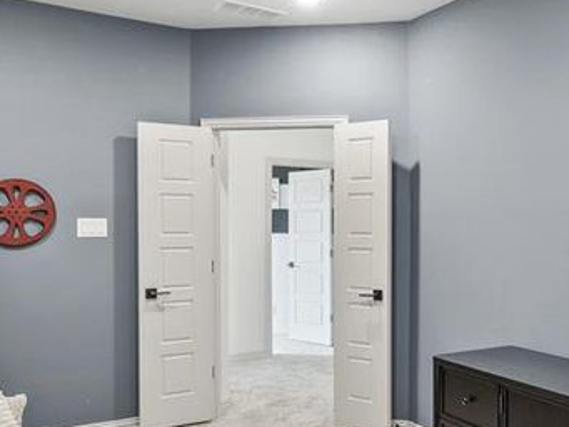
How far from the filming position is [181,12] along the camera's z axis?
487cm

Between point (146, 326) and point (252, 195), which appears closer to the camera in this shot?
point (146, 326)

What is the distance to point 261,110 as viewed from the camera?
506cm

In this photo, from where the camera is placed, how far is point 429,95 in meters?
4.44

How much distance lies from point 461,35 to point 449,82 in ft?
0.95

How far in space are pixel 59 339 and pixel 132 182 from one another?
3.69 ft

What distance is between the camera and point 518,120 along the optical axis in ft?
11.8

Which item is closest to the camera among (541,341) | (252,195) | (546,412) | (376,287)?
(546,412)

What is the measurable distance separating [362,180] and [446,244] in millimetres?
712

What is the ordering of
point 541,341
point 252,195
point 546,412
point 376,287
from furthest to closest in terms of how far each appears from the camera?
point 252,195
point 376,287
point 541,341
point 546,412

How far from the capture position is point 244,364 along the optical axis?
7.13 metres

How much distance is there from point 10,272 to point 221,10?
212 cm

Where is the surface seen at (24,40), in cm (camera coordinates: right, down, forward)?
(-155, -108, 495)

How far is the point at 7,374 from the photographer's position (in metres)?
4.87

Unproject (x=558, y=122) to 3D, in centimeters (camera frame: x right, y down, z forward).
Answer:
(138, -46, 330)

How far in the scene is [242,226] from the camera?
7.36 m

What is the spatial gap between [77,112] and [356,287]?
2154 millimetres

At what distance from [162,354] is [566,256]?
2872 millimetres

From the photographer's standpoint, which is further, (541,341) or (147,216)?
(147,216)

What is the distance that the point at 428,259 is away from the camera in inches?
174

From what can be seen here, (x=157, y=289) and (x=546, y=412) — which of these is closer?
(x=546, y=412)

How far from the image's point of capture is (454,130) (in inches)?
164

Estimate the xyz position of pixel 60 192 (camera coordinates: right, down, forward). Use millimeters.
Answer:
(-1369, -124, 5010)
